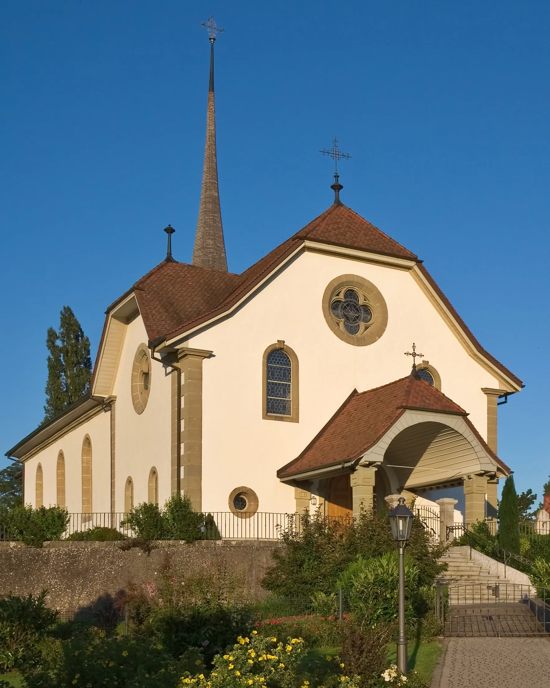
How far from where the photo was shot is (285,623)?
54.7 ft

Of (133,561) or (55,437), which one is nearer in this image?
(133,561)

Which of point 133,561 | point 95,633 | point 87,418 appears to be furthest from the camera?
point 87,418

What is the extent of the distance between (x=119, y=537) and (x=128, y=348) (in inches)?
303

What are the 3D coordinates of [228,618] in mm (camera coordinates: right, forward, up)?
(-711, 14578, -4199)

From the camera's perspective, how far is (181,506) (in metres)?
23.0

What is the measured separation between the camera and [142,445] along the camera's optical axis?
27844mm

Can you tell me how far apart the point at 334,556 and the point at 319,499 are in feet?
17.0

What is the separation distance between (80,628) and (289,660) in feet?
20.7

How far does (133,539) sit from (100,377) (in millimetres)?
9941

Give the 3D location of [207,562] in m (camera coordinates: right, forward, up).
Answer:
(-1.50, 21.34, -4.88)

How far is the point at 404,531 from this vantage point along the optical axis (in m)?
14.4

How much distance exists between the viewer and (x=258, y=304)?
2631 cm

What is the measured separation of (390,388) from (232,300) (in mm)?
4855

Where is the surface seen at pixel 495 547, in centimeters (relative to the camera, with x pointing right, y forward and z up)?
(554, 2403, -511)

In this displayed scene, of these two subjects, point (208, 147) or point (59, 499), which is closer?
point (59, 499)

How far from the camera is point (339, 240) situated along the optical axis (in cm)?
2783

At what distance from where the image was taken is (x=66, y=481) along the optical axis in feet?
123

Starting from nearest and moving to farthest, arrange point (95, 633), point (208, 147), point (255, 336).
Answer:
point (95, 633) < point (255, 336) < point (208, 147)

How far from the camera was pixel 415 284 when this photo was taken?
1142 inches

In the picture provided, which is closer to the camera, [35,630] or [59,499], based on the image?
[35,630]

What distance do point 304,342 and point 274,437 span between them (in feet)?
9.54

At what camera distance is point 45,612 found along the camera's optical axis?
1652 centimetres
